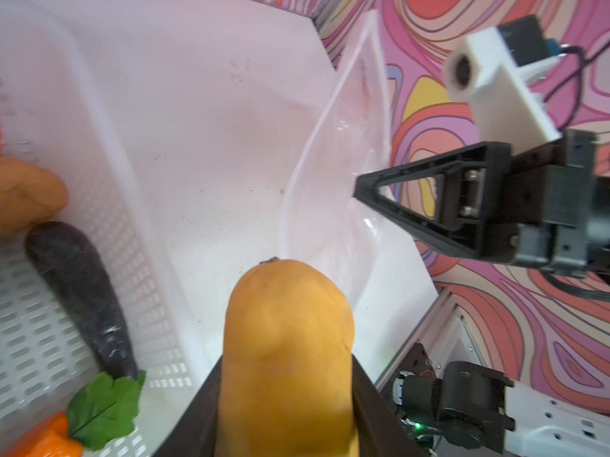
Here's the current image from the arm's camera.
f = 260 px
Depth to the yellow-orange potato at (286,317), please.
7.4 cm
Between the point at (119,232) and the point at (157,23), which is nearer the lens?
the point at (119,232)
What depth does the camera see the dark cucumber at (77,285) at?
19.4 cm
Quick one: the point at (528,420) or the point at (589,245), which is farther out from the camera?
the point at (528,420)
Of the point at (429,55) and the point at (379,211), which lies nearer to the camera?
the point at (379,211)
Depth to the point at (526,67), please.
16.6 cm
Please determine how far apart the point at (429,55) and the dark cucumber at (77,285) are.
69.0 cm
Kindly provide the distance between the point at (379,211) and the yellow-orange potato at (286,317).
12.2 cm
